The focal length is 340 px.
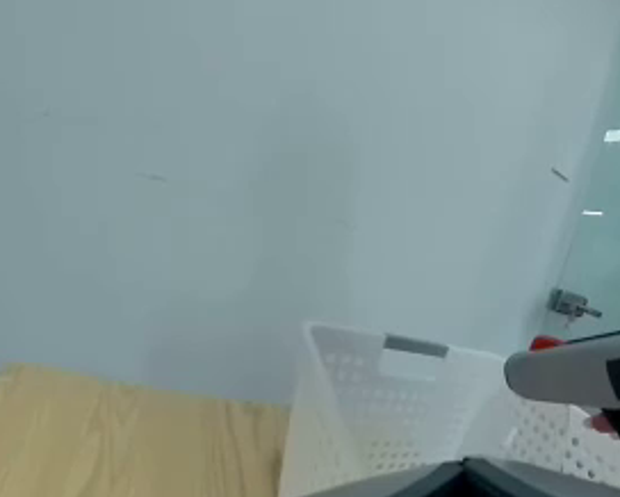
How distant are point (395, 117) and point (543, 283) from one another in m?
0.729

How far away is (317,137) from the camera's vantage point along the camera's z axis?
0.801m

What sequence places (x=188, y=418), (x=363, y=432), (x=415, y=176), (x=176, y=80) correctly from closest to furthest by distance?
(x=363, y=432) < (x=188, y=418) < (x=176, y=80) < (x=415, y=176)

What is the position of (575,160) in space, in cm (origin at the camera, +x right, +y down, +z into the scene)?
(83.9, -32.9, 90.1)

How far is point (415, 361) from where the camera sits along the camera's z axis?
0.352 m

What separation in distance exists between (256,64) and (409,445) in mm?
777

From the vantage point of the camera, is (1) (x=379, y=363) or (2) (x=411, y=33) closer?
(1) (x=379, y=363)

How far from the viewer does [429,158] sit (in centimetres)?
84.6

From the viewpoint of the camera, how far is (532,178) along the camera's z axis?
89.5 cm

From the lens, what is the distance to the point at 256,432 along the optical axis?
18.65 inches

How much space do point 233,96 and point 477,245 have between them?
2.360 feet

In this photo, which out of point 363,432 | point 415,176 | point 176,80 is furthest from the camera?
point 415,176

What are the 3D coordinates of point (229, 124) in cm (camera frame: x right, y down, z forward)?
(-17.9, -25.9, 77.1)

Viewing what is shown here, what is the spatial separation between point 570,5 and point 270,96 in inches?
40.13

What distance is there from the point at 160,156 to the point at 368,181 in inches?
17.90

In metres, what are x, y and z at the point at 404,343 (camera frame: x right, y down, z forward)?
(0.095, 0.100, 0.347)

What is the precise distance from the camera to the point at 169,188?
0.774m

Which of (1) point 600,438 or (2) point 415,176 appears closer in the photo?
(1) point 600,438

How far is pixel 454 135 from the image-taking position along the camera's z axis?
33.27 inches

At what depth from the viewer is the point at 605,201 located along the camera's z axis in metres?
0.928

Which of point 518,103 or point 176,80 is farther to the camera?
point 518,103

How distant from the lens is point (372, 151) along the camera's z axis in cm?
82.5

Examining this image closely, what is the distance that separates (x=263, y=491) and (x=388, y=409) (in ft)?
0.587
